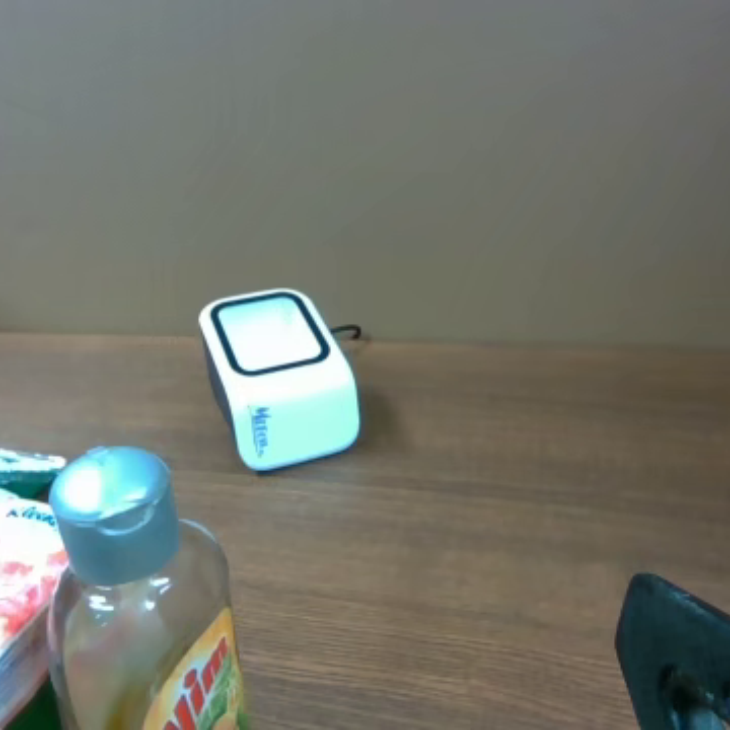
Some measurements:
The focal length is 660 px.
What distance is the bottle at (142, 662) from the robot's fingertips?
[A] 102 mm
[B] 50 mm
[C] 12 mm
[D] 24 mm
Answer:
[A]
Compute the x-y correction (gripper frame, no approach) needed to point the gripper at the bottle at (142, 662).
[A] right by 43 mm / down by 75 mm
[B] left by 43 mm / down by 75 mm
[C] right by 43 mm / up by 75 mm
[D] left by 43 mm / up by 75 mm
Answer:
[B]
